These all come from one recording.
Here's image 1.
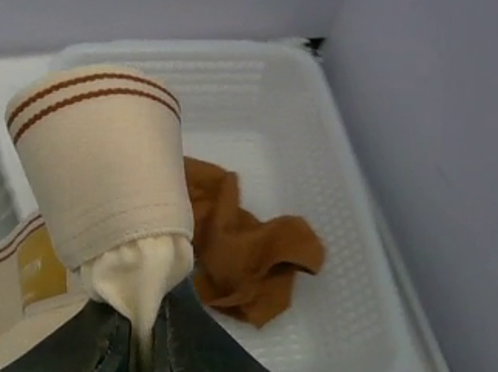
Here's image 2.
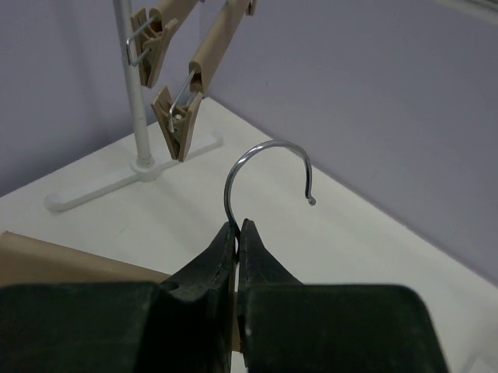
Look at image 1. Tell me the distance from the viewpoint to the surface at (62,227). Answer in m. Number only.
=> 0.121
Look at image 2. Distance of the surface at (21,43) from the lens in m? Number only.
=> 0.490
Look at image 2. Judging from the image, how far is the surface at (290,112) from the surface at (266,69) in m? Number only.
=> 0.107
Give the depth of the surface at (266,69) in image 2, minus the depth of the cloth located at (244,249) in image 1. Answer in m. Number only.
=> 0.142
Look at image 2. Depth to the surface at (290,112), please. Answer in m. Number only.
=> 0.692
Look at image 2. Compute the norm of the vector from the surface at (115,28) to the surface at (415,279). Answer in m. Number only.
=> 0.734
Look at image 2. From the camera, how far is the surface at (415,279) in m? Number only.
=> 0.550
